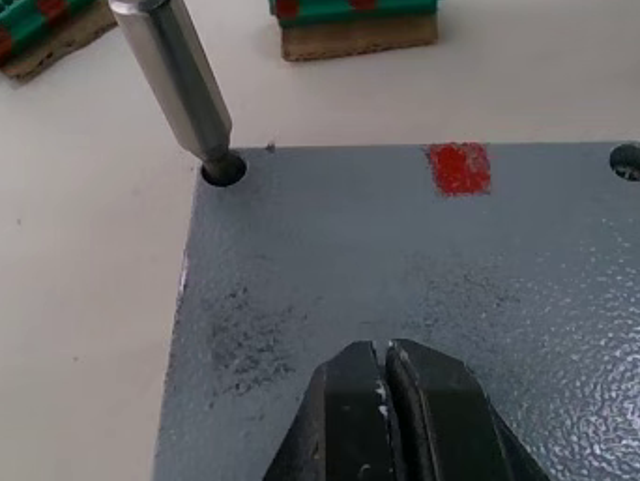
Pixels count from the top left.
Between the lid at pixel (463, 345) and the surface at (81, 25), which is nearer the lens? the lid at pixel (463, 345)
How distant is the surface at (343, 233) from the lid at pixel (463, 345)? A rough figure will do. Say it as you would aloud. one inch
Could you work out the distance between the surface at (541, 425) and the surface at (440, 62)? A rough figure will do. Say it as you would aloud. five inches
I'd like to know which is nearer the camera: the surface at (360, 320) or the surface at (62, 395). the surface at (360, 320)
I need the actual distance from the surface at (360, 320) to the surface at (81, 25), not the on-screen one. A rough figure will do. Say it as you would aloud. six inches
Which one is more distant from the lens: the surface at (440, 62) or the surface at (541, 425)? the surface at (440, 62)
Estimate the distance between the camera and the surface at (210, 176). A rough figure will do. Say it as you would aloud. five inches
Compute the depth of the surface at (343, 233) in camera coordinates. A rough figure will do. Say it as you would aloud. four inches
